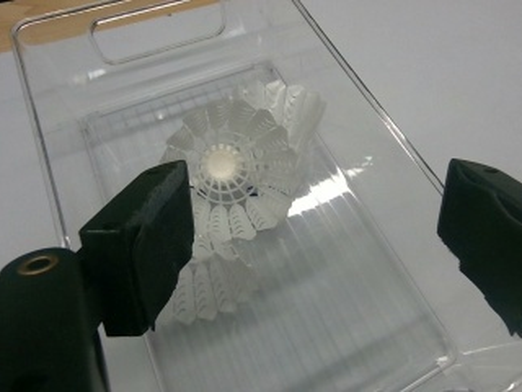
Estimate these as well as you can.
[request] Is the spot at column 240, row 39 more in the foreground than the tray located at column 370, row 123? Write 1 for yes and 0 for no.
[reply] 0
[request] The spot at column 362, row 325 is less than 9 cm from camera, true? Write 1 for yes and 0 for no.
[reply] 0
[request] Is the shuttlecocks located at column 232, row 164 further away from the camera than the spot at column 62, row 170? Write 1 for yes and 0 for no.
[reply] 0
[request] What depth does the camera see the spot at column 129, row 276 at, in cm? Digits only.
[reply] 7.3
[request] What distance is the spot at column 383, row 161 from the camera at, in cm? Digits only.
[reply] 25.0
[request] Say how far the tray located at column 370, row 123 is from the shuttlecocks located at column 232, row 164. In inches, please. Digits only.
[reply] 4.9
